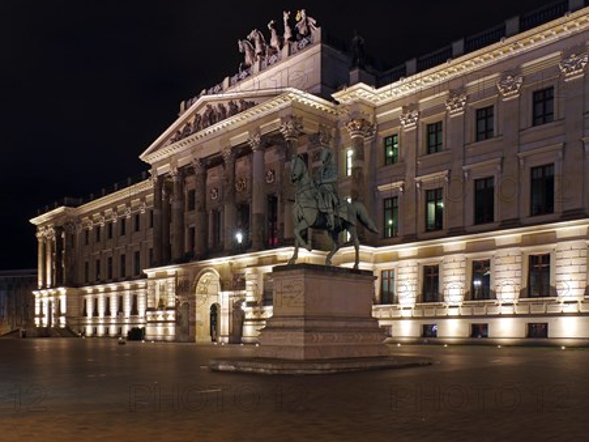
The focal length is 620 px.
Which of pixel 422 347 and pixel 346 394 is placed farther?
pixel 422 347

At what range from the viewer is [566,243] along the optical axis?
124ft

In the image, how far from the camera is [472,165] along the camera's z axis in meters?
43.5

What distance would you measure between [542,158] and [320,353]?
2638cm

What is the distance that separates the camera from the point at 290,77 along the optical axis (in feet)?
176

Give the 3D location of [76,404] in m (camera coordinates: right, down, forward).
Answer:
(-4.12, 3.46, 11.52)

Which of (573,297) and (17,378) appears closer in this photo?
(17,378)

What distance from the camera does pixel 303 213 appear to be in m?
22.2

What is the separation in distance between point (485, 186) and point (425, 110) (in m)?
7.65

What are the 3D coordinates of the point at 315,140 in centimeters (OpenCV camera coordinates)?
(169, -662, 5157)

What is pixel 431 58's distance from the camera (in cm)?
4684

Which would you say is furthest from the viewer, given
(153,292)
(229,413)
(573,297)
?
(153,292)

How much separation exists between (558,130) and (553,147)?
3.60 feet

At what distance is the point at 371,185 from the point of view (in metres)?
49.6

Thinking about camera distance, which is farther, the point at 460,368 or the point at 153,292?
the point at 153,292

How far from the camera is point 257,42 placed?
5684 centimetres

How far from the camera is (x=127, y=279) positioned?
258 feet

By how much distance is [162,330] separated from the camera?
58.4 meters

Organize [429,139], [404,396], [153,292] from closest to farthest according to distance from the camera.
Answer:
[404,396] < [429,139] < [153,292]

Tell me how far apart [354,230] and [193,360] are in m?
8.75

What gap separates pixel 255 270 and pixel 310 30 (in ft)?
69.5

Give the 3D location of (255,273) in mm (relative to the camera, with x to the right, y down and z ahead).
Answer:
(-3136, 4209, 49446)

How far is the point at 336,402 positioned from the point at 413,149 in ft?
122
